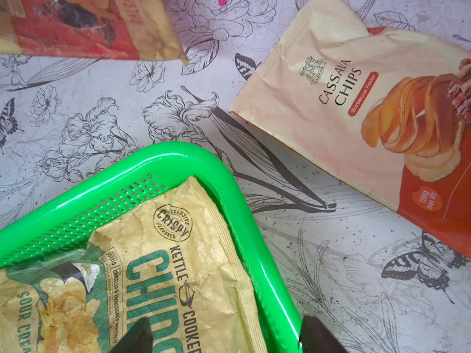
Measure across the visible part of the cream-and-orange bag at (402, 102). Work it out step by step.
Physical size ≈ 18.3 cm
Edge pixels: (357, 188), (436, 38)
Apparent size = √((436 − 357)² + (188 − 38)²) = 170 px
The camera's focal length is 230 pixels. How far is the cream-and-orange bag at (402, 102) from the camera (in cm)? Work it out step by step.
Distance = focal length × physical size ÷ apparent size = 230 × 18.3 ÷ 170 = 24.8 cm
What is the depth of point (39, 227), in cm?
21.5
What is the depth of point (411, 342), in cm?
22.8
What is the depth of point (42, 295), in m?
0.265
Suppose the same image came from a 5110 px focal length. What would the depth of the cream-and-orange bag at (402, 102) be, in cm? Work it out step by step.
Distance = focal length × physical size ÷ apparent size = 5110 × 18.3 ÷ 170 = 550.1 cm
